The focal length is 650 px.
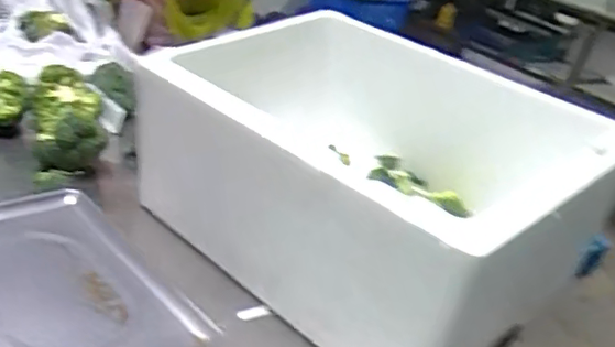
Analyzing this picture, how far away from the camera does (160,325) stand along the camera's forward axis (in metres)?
0.67

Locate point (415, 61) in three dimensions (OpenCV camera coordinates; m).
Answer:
(0.167, -0.177, 1.097)

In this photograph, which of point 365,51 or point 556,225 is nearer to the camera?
point 556,225

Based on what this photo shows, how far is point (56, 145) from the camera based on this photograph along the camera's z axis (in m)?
1.04

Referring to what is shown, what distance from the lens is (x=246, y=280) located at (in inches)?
37.81

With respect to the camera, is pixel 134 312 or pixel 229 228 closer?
pixel 134 312

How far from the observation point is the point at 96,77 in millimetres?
1307

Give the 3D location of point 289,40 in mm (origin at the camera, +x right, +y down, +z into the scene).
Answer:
(-32, -210, 1059)

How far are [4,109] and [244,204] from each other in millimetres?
522

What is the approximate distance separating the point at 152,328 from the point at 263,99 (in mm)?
519

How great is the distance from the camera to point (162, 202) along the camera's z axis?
101.6 cm

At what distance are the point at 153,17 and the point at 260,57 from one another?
1.903ft

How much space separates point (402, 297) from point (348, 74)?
47.8 cm

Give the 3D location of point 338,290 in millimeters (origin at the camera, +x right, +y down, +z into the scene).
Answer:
(37, 147, 820)

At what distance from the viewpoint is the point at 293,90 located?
109.1 centimetres

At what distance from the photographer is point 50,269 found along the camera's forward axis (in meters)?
0.70

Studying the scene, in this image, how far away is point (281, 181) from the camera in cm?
80.4

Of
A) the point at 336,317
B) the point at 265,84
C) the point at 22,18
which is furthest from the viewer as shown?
the point at 22,18

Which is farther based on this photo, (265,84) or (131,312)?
(265,84)

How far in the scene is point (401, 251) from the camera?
2.283 feet

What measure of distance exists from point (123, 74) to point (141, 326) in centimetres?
77.9

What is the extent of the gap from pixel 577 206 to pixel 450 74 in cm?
38.6

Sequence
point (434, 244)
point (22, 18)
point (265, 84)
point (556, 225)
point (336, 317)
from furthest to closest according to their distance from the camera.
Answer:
point (22, 18)
point (265, 84)
point (336, 317)
point (556, 225)
point (434, 244)
